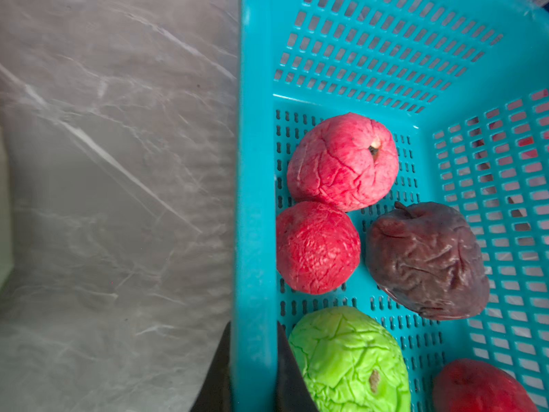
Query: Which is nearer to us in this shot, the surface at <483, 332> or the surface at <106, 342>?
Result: the surface at <106, 342>
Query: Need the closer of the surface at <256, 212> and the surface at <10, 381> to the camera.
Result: the surface at <256, 212>
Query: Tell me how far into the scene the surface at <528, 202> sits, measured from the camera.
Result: about 20.0 centimeters
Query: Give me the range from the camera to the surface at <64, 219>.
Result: about 14.9 centimeters
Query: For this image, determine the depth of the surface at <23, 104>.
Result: about 15.5 centimeters
